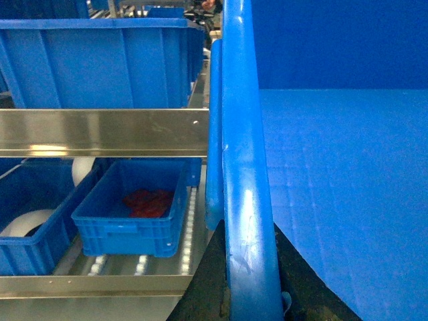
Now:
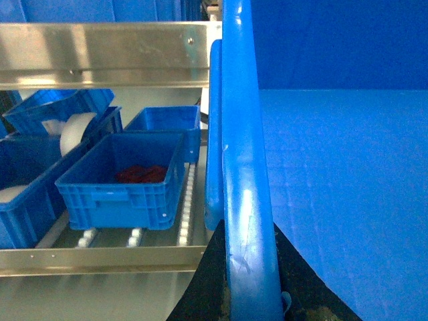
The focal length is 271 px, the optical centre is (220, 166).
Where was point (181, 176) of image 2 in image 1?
[184, 201]
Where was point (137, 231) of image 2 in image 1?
[144, 257]
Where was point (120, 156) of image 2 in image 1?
[127, 181]
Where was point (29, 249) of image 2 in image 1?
[48, 276]
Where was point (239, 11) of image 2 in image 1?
moved
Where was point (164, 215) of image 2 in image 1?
[168, 244]
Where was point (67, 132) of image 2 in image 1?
[78, 161]
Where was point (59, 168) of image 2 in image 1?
[73, 199]
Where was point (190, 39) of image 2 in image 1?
[195, 121]
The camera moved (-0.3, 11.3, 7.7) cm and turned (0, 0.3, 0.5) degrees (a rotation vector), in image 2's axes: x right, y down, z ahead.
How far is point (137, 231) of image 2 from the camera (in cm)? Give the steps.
In image 1: (144, 257)
Lens distortion: small
Corrected for the turn = (144, 257) rotated by (0, -0.3, -0.5) degrees = (143, 258)
Disparity in y = 258 - 231 = 27 px
Pixels from centre = 258 - 166 = 92 px
Depth = (focal length × move down - pixels from centre × move ahead) / disparity = (271 × 11.3 - 92 × 7.7) / 27 = (3062.3 - 708.4) / 27 = 2353.9 / 27 = 87.2 cm
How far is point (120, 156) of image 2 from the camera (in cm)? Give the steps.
In image 1: (127, 181)
Lens distortion: small
Corrected for the turn = (127, 181) rotated by (0, -0.3, -0.5) degrees = (126, 182)
Disparity in y = 182 - 156 = 26 px
Pixels from centre = 182 - 166 = 16 px
Depth = (focal length × move down - pixels from centre × move ahead) / disparity = (271 × 11.3 - 16 × 7.7) / 26 = (3062.3 - 123.2) / 26 = 2939.1 / 26 = 113.0 cm
